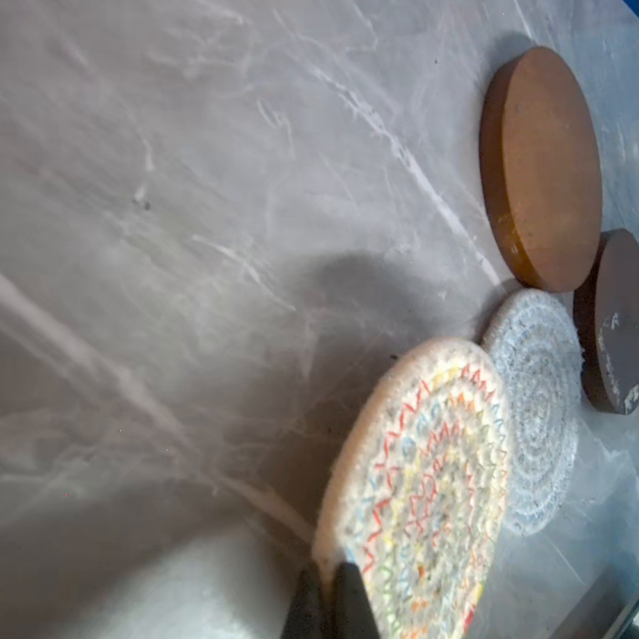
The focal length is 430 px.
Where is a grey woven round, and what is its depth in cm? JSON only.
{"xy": [531, 341], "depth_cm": 19.9}
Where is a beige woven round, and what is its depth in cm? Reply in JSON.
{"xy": [416, 496], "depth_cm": 11.5}
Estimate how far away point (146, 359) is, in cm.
9.7
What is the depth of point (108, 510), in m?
0.091
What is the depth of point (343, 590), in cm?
8.3
